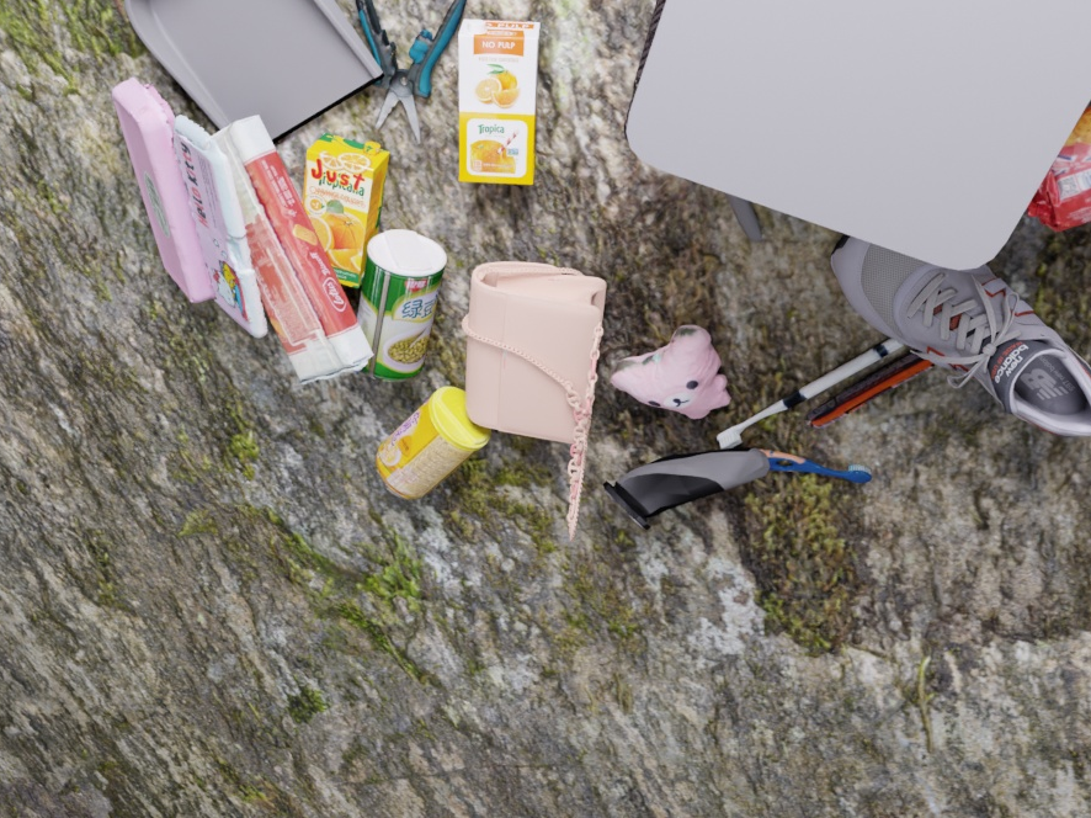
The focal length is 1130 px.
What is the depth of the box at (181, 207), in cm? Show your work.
Endpoints: (117, 85), (266, 334)
Real size ≈ 24.3 cm
Size in pixels = √((266 - 117)² + (334 - 85)²) = 290 px
Depth = focal length × real size / size in pixels = 1130 × 24.3 / 290 = 94.7 cm
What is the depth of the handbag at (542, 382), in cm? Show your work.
Endpoints: (600, 278), (568, 536)
Real size ≈ 21.3 cm
Size in pixels = √((600 - 568)² + (536 - 278)²) = 260 px
Depth = focal length × real size / size in pixels = 1130 × 21.3 / 260 = 92.6 cm
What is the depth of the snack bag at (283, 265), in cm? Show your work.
Endpoints: (223, 127), (339, 375)
Real size ≈ 23.0 cm
Size in pixels = √((339 - 223)² + (375 - 127)²) = 274 px
Depth = focal length × real size / size in pixels = 1130 × 23.0 / 274 = 94.9 cm
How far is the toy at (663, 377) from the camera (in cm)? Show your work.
Endpoints: (612, 384), (710, 336)
Real size ≈ 9.4 cm
Size in pixels = √((710 - 612)² + (384 - 336)²) = 109 px
Depth = focal length × real size / size in pixels = 1130 × 9.4 / 109 = 97.4 cm
